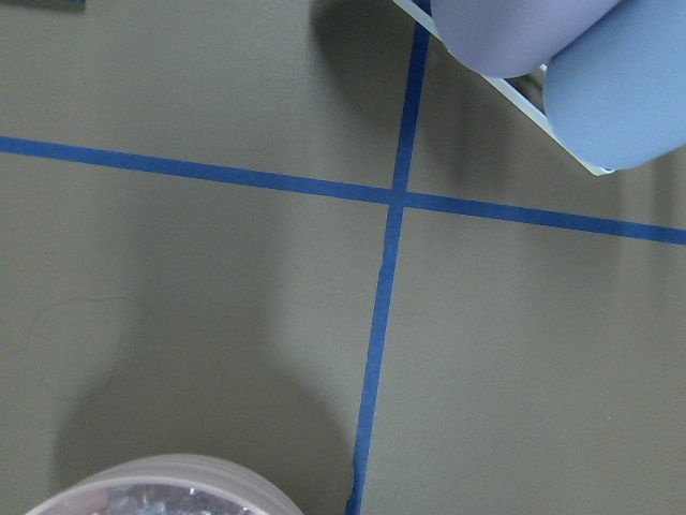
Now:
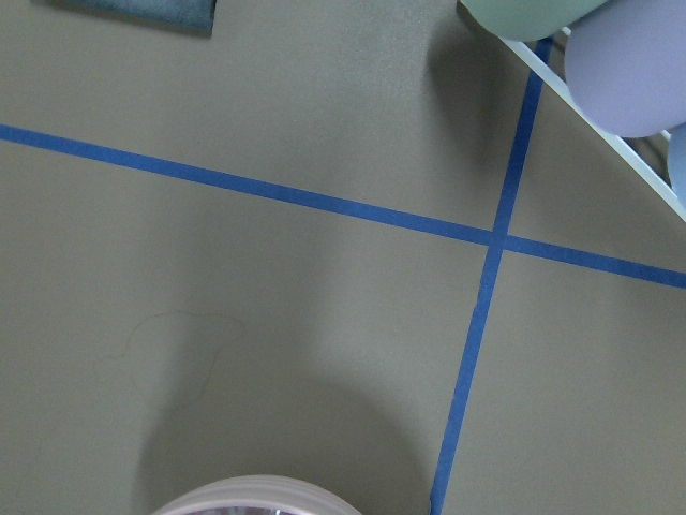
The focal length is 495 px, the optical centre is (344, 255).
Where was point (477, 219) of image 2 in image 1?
[376, 178]
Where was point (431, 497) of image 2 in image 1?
[354, 462]
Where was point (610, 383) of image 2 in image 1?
[521, 332]
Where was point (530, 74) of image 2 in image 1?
[415, 26]
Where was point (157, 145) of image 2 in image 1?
[39, 127]
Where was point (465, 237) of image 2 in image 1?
[365, 198]
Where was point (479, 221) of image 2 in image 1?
[378, 180]
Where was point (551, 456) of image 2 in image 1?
[469, 410]
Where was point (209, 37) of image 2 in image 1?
[82, 11]
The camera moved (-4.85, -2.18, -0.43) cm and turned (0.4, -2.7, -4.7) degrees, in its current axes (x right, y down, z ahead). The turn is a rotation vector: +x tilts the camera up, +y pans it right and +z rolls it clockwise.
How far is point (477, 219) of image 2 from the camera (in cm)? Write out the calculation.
In image 1: (376, 178)
Lens distortion: small
Corrected for the turn = (376, 178) rotated by (-0.4, 2.7, 4.7) degrees = (406, 185)
Shift in x = 406 - 477 = -71 px
Pixels from centre = 406 - 344 = 62 px
Depth = (focal length · move right - pixels from centre · move ahead) / shift = (495 · (-4.85) - 62 · (-0.43)) / (-71) = (-2400.75 - (-26.66)) / (-71) = -2374.09 / (-71) = 33.4 cm
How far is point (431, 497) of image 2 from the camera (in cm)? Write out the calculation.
In image 1: (354, 462)
Lens distortion: small
Corrected for the turn = (354, 462) rotated by (-0.4, 2.7, 4.7) degrees = (360, 467)
Shift in x = 360 - 431 = -71 px
Pixels from centre = 360 - 344 = 16 px
Depth = (focal length · move right - pixels from centre · move ahead) / shift = (495 · (-4.85) - 16 · (-0.43)) / (-71) = (-2400.75 - (-6.88)) / (-71) = -2393.87 / (-71) = 33.7 cm
